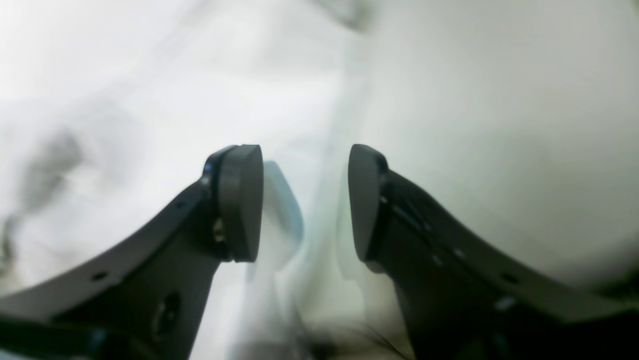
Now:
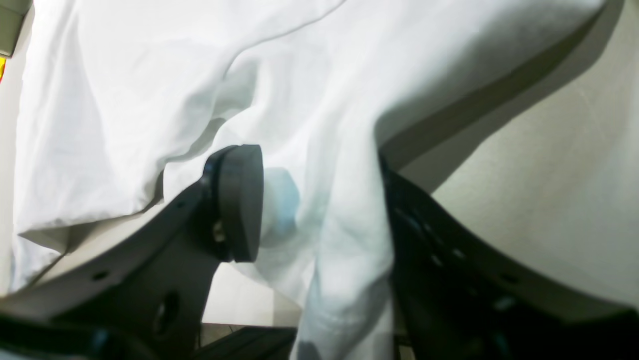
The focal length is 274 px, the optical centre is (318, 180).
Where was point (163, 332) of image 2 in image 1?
on the gripper
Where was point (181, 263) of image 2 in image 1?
on the gripper
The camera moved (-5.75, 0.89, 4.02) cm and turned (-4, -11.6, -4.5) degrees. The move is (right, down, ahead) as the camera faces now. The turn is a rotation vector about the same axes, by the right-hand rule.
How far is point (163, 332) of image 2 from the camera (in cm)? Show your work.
Match in image 1: it moves with the camera, so can't triangulate
Depth by eye ≈ 6.6 cm
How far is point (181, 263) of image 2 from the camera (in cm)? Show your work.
Match in image 1: it moves with the camera, so can't triangulate
Depth by eye ≈ 7.2 cm
